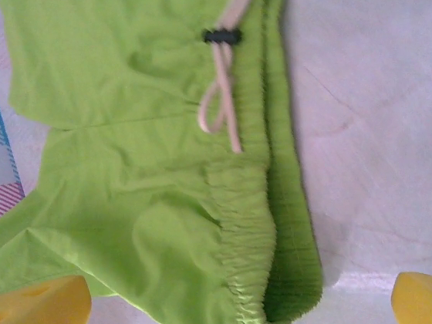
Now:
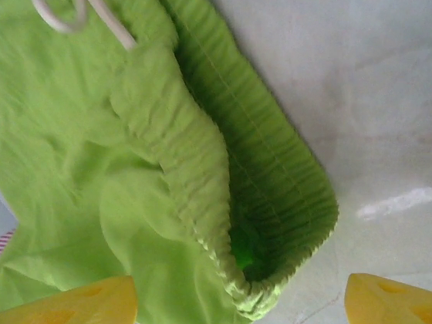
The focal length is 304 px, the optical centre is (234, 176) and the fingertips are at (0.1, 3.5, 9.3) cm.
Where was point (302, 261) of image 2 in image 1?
[296, 318]
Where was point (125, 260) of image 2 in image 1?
[153, 268]
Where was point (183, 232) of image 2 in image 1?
[217, 271]
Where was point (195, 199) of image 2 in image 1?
[243, 258]
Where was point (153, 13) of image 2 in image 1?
[261, 145]
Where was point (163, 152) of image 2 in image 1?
[230, 219]
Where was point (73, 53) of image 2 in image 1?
[185, 123]
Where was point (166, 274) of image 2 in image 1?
[185, 290]
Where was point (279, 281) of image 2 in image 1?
out of view
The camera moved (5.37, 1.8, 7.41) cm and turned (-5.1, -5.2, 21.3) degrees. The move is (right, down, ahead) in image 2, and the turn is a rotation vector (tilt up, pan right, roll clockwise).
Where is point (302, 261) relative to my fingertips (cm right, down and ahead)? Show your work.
Match in image 1: (296, 318)
Lens distortion: small
With the camera's turn undone = (296, 318) rotated by (5.1, 5.2, -21.3) degrees = (365, 254)
Disparity in x = 365 - 302 = 63 px
Pixels from centre = 365 - 234 = 131 px
Depth = (focal length * move right - pixels from centre * move ahead) / disparity = (304 * 5.37 - 131 * 7.41) / 63 = (1632.48 - 970.71) / 63 = 661.77 / 63 = 10.5 cm
Right of the camera = (x - centre x) * depth / focal length = (302 - 234) * 10.5 / 304 = 2.3 cm
Down from the camera = (y - centre y) * depth / focal length = (261 - 176) * 10.5 / 304 = 2.9 cm
Offset = (right, down, depth) - fingertips = (2.3, 2.9, 10.5) - (0.1, 3.5, 9.3) = (2.2, -0.6, 1.2) cm
Between the fingers? maybe
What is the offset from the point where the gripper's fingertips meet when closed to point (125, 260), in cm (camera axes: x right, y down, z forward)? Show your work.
Match in image 1: (153, 268)
Lens distortion: small
With the camera's turn undone = (153, 268) rotated by (5.1, 5.2, -21.3) degrees = (215, 256)
Disparity in x = 215 - 125 = 90 px
Pixels from centre = 215 - 234 = -19 px
Depth = (focal length * move right - pixels from centre * move ahead) / disparity = (304 * 5.37 - (-19) * 7.41) / 90 = (1632.48 - (-140.79)) / 90 = 1773.27 / 90 = 19.7 cm
Right of the camera = (x - centre x) * depth / focal length = (125 - 234) * 19.7 / 304 = -7.1 cm
Down from the camera = (y - centre y) * depth / focal length = (260 - 176) * 19.7 / 304 = 5.4 cm
Offset = (right, down, depth) - fingertips = (-7.1, 5.4, 19.7) - (0.1, 3.5, 9.3) = (-7.2, 1.9, 10.4) cm
Between the fingers? no
